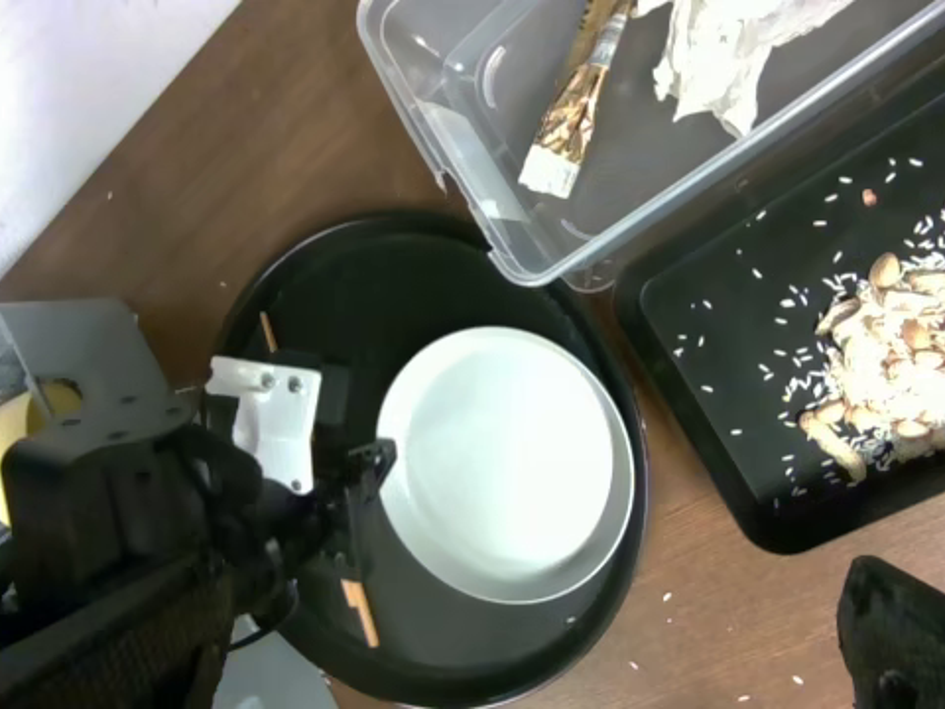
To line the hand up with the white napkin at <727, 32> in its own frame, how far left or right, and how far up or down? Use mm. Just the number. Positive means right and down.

(+106, -87)

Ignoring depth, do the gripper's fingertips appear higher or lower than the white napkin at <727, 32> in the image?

lower

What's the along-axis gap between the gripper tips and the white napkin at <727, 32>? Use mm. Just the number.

322

